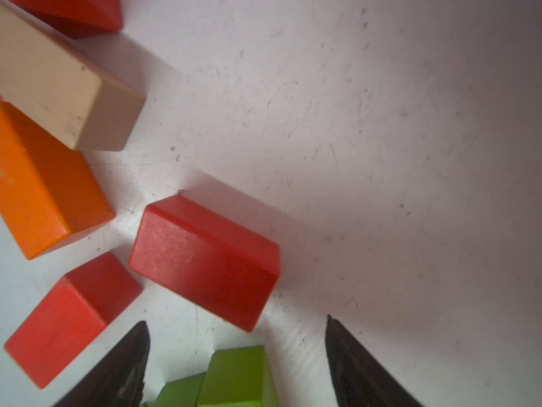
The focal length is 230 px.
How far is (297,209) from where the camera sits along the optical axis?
114mm

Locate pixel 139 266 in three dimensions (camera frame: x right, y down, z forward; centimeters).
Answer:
(-5.5, 2.5, 8.9)

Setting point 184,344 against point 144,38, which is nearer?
point 144,38

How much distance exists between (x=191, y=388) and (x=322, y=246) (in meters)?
0.101

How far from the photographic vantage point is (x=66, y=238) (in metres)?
0.088

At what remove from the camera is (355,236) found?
0.117 meters

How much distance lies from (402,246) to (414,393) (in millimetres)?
76

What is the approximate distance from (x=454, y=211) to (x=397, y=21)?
0.263 ft

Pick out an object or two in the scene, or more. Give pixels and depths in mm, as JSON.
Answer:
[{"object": "red brick", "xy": [202, 260], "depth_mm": 89}]

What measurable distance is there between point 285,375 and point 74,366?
0.137 metres

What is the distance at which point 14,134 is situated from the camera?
0.263 feet

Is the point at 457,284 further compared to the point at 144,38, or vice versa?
the point at 457,284

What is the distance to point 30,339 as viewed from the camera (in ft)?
0.322

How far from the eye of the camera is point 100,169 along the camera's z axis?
0.364 ft

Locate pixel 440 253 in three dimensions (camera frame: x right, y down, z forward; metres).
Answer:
(0.077, 0.022, 0.118)

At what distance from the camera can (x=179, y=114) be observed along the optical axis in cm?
10.6

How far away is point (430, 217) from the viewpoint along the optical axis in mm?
115
